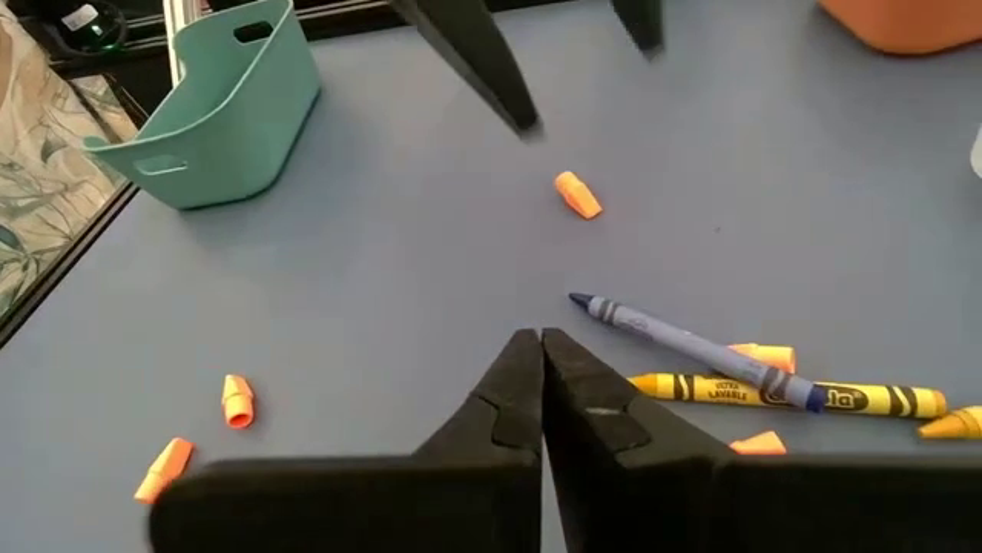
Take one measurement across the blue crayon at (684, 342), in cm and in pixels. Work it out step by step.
Actual span: about 9.2 cm
Endpoints: (570, 293), (824, 402)
Apparent span = sqrt((824 - 570)^2 + (402 - 293)^2) = 276 px
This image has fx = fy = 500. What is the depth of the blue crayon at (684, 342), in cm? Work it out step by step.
Distance from the camera = focal length * actual span / apparent span = 500 * 9.2 / 276 = 16.7 cm
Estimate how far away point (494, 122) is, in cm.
29.6
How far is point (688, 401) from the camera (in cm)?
16.8
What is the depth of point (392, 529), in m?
0.035
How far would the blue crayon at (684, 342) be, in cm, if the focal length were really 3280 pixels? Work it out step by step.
Distance from the camera = focal length * actual span / apparent span = 3280 * 9.2 / 276 = 109.3 cm
